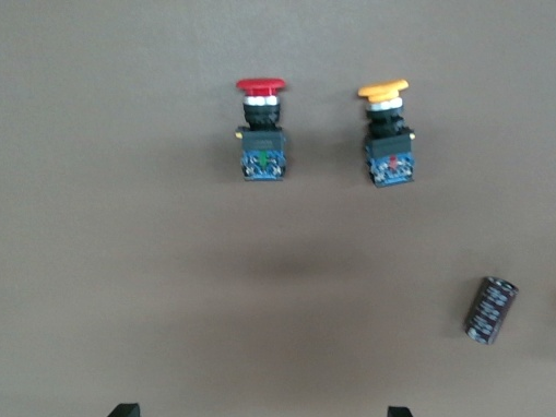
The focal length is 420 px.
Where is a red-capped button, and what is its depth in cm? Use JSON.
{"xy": [252, 86], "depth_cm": 31.8}
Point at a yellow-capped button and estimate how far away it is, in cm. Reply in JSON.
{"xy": [383, 92], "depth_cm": 32.2}
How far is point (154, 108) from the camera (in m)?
0.349
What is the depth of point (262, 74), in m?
0.342
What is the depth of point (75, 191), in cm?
37.3
